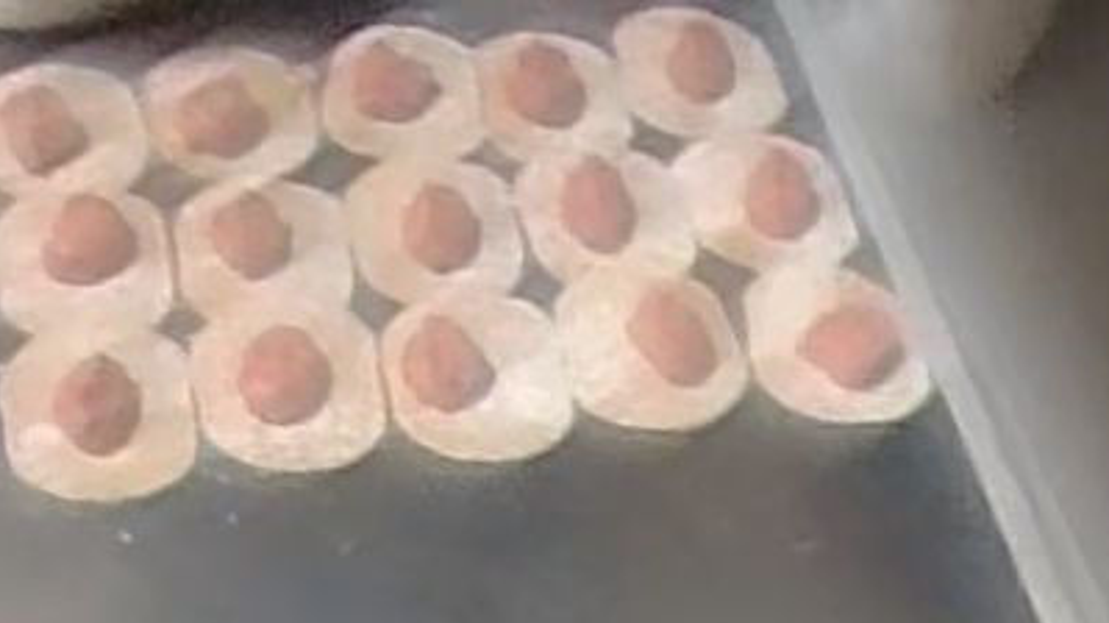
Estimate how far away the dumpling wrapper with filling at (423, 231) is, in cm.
82.2
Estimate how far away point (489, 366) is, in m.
0.77
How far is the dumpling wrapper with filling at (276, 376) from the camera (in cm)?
75.8
